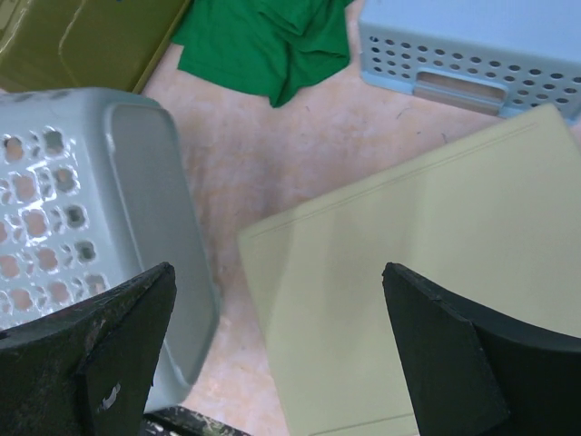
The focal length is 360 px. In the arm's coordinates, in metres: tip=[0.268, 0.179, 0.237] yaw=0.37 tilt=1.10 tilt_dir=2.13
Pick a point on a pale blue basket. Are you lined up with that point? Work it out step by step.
Pale blue basket: at (503, 58)
Spot straight below the gripper: (345, 279)
Gap right in the picture ≈ 0.127 m
Gap up in the picture ≈ 0.166 m
Picture right, in the arm's axes = (cos(yaw), sin(yaw)) = (cos(0.37), sin(0.37)) = (0.932, 0.362)
Picture up, in the arm's axes = (-sin(yaw), cos(yaw)) = (-0.362, 0.932)
Move = gap right · picture right + gap up · picture up = 0.127 · (0.932, 0.362) + 0.166 · (-0.362, 0.932) = (0.058, 0.201) m
Target = tip + move = (0.268, 0.179) + (0.058, 0.201) = (0.326, 0.380) m
Distance to move = √(0.058² + 0.201²) = 0.209 m
Lined up (within 0.02 m)? 0.209 ≥ 0.02, so no
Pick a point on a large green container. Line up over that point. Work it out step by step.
Large green container: at (57, 43)
Spot straight below the gripper: (345, 279)
Gap right in the picture ≈ -0.300 m
Gap up in the picture ≈ 0.253 m
Picture right, in the arm's axes = (cos(yaw), sin(yaw)) = (cos(0.37), sin(0.37)) = (0.932, 0.362)
Picture up, in the arm's axes = (-sin(yaw), cos(yaw)) = (-0.362, 0.932)
Move = gap right · picture right + gap up · picture up = -0.300 · (0.932, 0.362) + 0.253 · (-0.362, 0.932) = (-0.371, 0.127) m
Target = tip + move = (0.268, 0.179) + (-0.371, 0.127) = (-0.103, 0.306) m
Distance to move = √((-0.371)² + 0.127²) = 0.392 m
Lined up before the move (within 0.02 m)? 0.392 ≥ 0.02, so no
